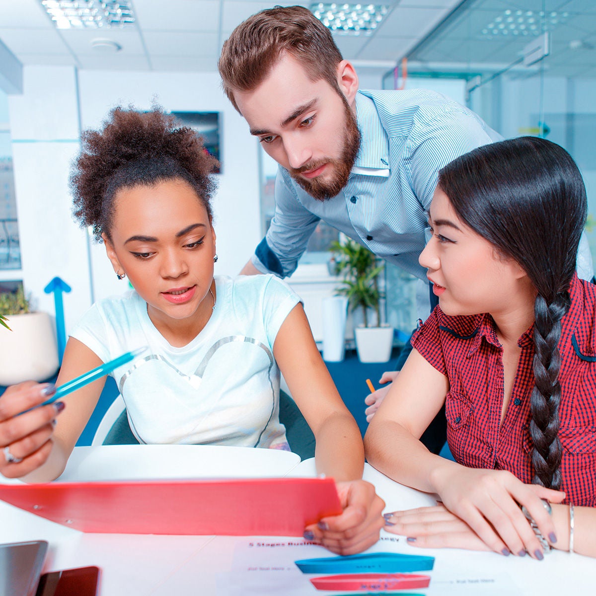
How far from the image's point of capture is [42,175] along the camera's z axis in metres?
5.21

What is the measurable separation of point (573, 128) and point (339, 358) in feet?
10.6

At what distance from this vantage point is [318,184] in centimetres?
155

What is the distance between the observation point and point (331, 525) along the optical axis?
0.66 m

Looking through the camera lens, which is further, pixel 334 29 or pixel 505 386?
pixel 334 29

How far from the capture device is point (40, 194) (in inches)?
206

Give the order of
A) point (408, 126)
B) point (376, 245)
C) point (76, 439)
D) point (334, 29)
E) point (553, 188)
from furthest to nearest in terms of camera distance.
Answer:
1. point (334, 29)
2. point (376, 245)
3. point (408, 126)
4. point (76, 439)
5. point (553, 188)

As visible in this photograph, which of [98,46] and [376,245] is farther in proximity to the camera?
[98,46]

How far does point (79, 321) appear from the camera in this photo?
1284 mm

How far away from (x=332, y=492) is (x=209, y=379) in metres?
0.74

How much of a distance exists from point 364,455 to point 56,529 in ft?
1.87

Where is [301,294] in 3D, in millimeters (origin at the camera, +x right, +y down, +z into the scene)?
(38, -44, 5703)

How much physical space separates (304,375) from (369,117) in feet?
2.91

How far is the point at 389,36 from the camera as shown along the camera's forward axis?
462cm

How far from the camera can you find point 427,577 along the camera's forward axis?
2.03 ft

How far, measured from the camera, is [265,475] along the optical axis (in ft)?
2.97

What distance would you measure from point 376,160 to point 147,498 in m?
1.25

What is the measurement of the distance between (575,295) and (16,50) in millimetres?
5501

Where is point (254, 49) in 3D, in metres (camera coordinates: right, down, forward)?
(-0.12, -0.69, 1.34)

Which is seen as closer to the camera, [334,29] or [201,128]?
[334,29]

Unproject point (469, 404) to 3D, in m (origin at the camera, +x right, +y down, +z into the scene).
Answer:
(0.37, 0.23, 1.05)

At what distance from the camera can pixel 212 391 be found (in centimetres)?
126

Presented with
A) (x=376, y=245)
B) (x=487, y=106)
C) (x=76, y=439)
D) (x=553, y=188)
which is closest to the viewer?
(x=553, y=188)
